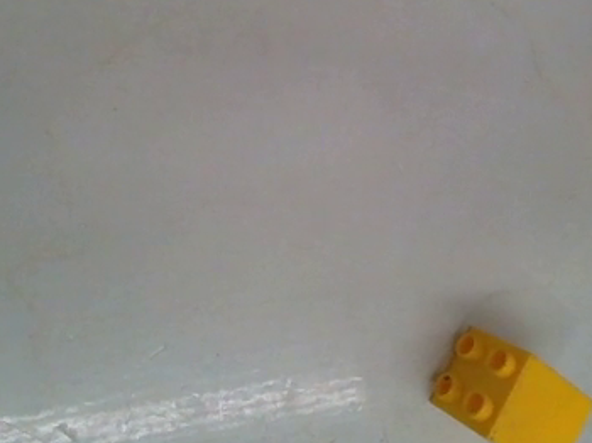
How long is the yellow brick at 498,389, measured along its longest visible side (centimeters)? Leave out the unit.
4.8

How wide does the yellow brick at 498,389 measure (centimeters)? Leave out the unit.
3.0

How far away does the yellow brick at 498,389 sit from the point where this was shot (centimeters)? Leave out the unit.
21.9

